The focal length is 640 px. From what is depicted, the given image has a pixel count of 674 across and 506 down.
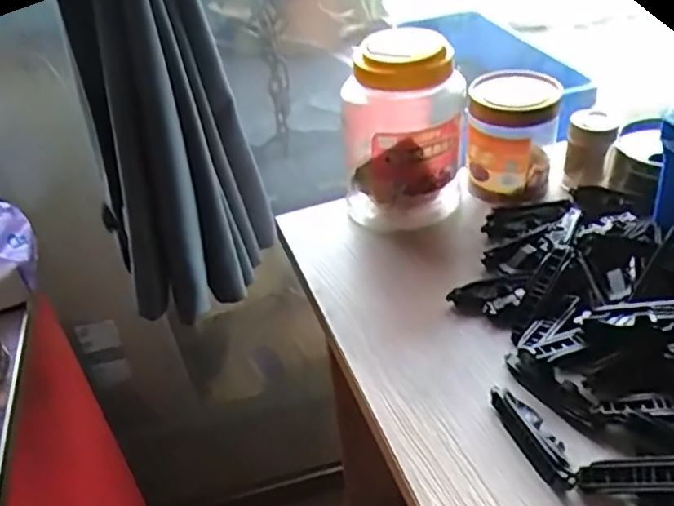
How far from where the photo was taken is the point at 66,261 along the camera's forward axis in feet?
3.19

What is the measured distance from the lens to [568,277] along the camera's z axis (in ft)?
1.66

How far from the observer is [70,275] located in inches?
39.52

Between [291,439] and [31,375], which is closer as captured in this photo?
[31,375]

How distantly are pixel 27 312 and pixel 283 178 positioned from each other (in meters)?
0.56

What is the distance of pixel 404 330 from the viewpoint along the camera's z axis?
523 mm

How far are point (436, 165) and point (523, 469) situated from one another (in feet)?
0.95

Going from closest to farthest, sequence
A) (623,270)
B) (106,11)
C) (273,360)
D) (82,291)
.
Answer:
(623,270)
(106,11)
(82,291)
(273,360)

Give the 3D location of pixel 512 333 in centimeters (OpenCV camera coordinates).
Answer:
(13.4, 6.1, 48.8)

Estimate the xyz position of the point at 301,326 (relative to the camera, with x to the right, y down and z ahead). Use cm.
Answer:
(-8.1, 16.9, 146.2)

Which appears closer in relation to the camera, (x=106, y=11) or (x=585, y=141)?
(x=106, y=11)

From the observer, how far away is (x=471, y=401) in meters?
0.45

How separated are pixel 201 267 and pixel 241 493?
64.7cm

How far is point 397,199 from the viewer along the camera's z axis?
0.60m

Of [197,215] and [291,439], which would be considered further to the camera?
[291,439]

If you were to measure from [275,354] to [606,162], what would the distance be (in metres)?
0.87

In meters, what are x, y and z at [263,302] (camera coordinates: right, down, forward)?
(-0.160, 0.107, 1.388)

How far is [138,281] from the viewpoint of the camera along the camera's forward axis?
2.102ft

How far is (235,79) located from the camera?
1100 mm

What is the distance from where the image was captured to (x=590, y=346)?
440 mm

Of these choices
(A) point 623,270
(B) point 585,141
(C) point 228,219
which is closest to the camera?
(A) point 623,270

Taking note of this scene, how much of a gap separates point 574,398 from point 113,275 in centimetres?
83.4

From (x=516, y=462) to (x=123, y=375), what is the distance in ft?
3.19
